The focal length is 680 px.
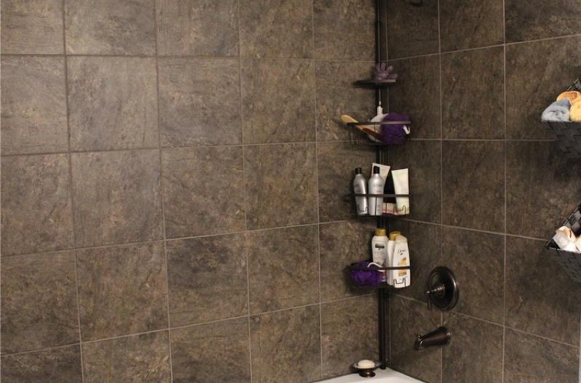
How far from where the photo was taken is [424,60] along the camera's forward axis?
270cm

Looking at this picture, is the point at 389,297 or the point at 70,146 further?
the point at 389,297

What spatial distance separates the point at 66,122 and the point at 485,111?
147 cm

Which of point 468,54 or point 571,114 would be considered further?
point 468,54

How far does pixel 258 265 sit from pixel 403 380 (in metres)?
0.78

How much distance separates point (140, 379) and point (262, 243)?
2.26ft

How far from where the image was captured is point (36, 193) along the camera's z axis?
2.33 m

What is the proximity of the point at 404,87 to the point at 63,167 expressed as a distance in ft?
4.52

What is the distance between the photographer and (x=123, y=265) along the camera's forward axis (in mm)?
2477

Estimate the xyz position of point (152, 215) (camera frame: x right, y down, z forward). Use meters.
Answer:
(-0.51, 0.09, 2.51)

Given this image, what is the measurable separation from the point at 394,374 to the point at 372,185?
0.81 m

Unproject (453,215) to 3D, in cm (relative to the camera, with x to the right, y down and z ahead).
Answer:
(62, 9, 261)

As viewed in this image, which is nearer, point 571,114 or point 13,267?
point 571,114

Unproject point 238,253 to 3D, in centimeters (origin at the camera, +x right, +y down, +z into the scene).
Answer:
(-20, 24, 268)

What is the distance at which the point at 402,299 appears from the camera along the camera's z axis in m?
2.91

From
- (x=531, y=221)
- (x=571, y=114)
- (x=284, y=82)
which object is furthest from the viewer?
(x=284, y=82)

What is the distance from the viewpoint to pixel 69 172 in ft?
7.78

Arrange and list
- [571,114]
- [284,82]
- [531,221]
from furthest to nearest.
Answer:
[284,82] → [531,221] → [571,114]

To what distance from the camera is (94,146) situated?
2.41m

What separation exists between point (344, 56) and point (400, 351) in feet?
4.19

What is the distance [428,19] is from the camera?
2.66 m

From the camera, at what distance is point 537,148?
2.25 meters

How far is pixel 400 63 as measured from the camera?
2832 millimetres
